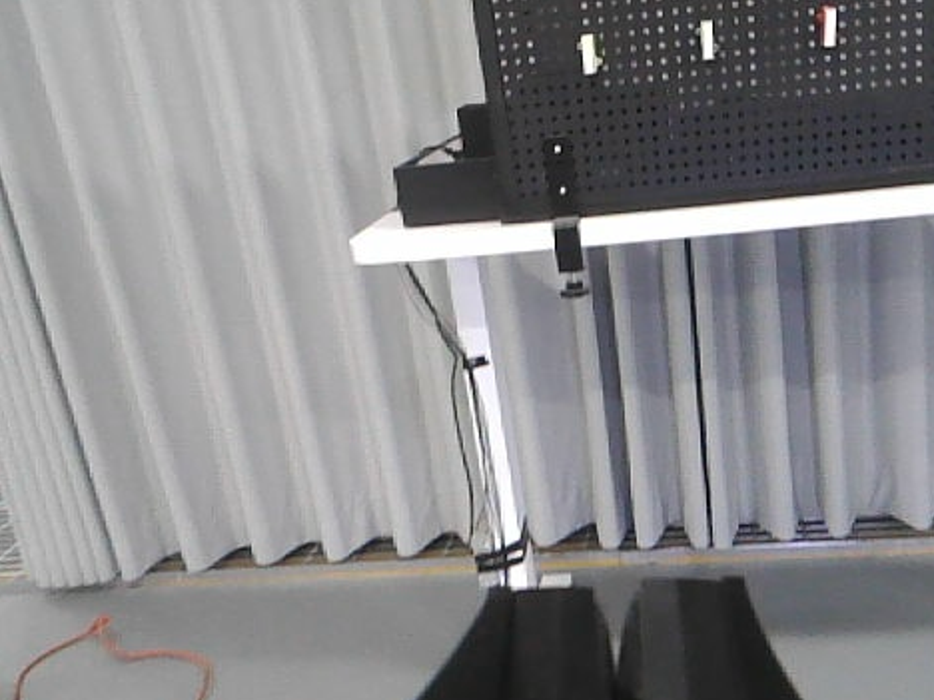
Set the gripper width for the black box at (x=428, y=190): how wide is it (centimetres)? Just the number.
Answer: 6.8
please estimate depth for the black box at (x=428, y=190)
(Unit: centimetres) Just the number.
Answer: 113.7
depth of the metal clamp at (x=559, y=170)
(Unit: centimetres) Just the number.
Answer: 109.1
